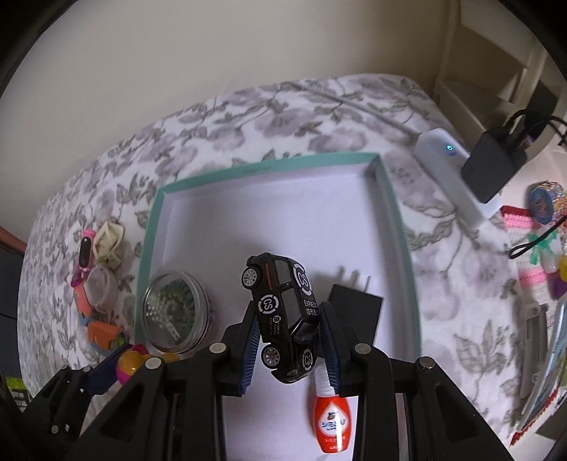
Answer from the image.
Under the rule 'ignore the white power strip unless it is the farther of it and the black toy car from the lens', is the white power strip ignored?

No.

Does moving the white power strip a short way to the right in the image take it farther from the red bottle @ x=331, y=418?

Yes.

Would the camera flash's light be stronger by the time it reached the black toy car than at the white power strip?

Yes.

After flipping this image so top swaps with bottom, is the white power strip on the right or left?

Right.

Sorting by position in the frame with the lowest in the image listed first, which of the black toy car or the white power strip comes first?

The black toy car.

